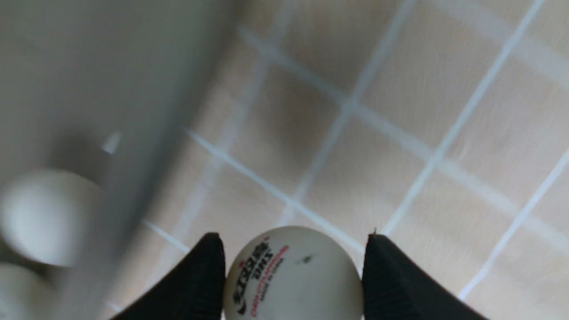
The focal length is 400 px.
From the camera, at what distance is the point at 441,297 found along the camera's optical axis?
8.2cm

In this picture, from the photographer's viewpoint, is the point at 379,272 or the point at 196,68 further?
the point at 196,68

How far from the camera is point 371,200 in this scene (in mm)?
169

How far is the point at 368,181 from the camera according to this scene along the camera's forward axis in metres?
0.168

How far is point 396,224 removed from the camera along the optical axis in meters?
0.168

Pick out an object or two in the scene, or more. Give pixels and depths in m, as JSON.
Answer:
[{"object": "white table tennis ball", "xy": [291, 277], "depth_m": 0.097}, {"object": "light coffee tablecloth", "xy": [400, 110], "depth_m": 0.159}, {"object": "box wall", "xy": [89, 89], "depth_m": 0.187}]

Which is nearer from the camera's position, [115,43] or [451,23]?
[451,23]

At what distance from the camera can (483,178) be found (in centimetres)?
15.8

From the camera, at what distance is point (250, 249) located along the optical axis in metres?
0.107

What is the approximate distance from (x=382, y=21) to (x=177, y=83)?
0.296 feet

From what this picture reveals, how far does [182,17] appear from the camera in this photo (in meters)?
0.171

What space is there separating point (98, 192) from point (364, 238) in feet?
0.413

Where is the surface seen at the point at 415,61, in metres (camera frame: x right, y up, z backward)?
(0.050, 0.040, -0.154)

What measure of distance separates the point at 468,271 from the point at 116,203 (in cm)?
16.2

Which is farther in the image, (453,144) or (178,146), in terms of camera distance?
(178,146)

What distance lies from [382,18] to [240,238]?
111 mm

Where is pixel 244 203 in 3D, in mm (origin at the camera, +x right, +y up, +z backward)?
(-19, -17, -181)

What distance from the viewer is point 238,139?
176 mm
